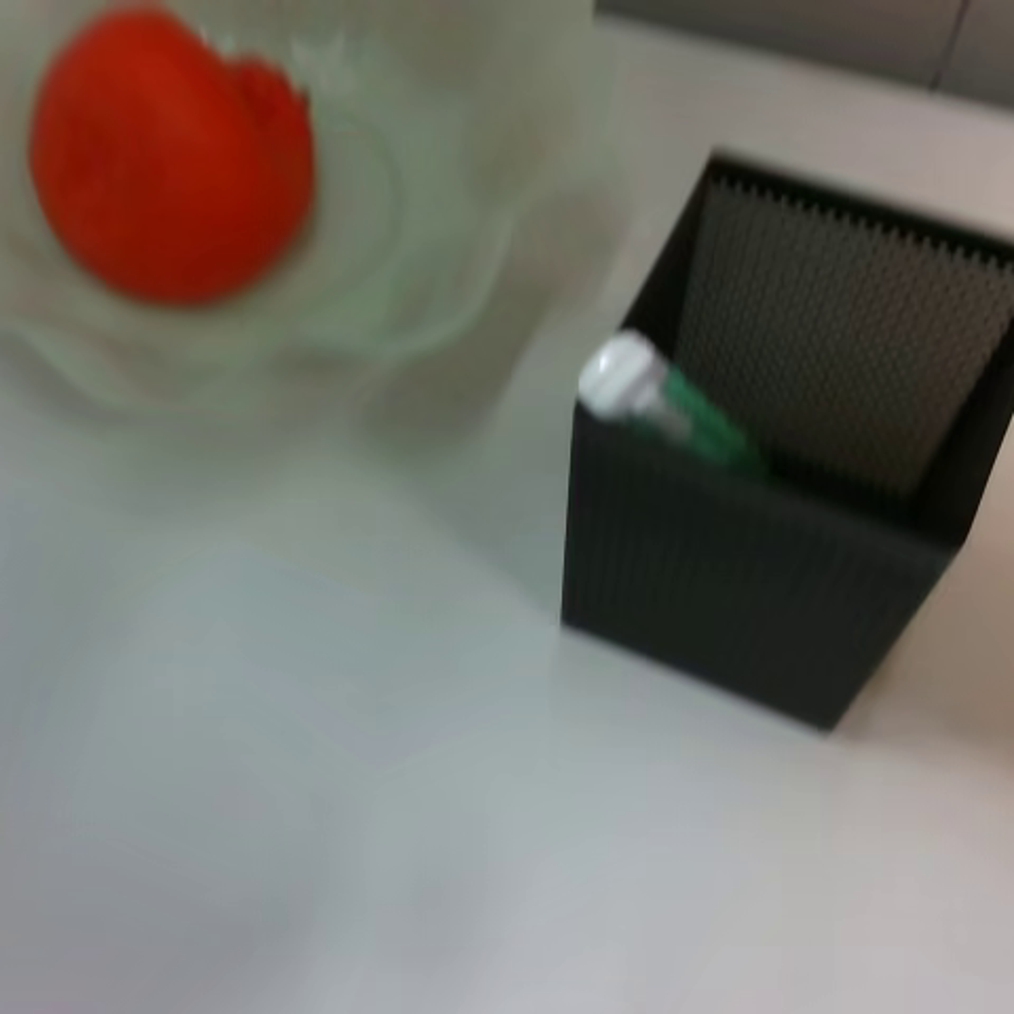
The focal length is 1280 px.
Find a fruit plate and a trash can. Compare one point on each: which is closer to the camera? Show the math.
Fruit plate: pixel (453, 106), depth: about 41.2 cm
Trash can: pixel (867, 332), depth: about 28.6 cm
Compare the depths: 28.6 < 41.2
Answer: trash can
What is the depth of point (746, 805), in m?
0.309
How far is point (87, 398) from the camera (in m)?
0.381
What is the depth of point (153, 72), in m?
0.348
